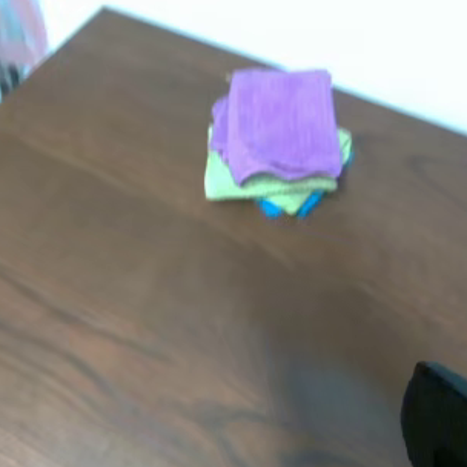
In camera coordinates, the purple cloth near (278, 131) has a depth of 0.621 metres.
Measured across, the purple cloth near (278, 131) comes to 0.146 metres.
